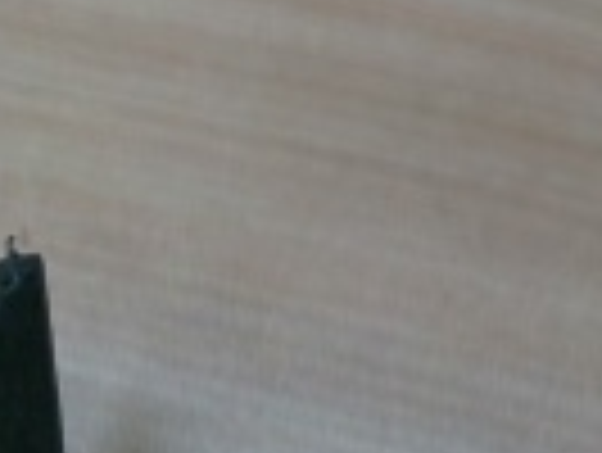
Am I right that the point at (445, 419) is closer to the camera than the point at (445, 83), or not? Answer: Yes.
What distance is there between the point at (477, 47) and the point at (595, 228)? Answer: Around 3.1 cm.
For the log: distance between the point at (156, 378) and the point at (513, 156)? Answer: Around 5.0 cm.
